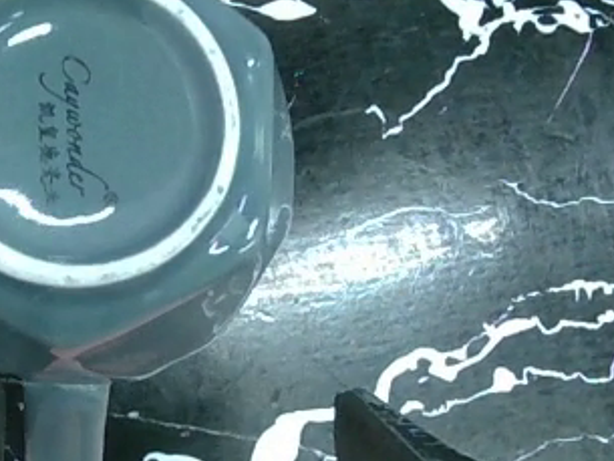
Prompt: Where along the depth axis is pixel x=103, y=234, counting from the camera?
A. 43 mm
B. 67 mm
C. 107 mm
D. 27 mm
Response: C

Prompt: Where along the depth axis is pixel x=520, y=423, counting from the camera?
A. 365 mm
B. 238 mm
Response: B

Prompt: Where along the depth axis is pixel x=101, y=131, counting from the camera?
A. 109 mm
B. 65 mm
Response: A

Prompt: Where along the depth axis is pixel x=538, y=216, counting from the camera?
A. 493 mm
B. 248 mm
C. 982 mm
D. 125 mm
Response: B

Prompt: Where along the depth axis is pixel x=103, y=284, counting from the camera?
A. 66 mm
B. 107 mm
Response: B

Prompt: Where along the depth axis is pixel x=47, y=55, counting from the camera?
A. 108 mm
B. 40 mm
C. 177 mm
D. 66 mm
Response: A

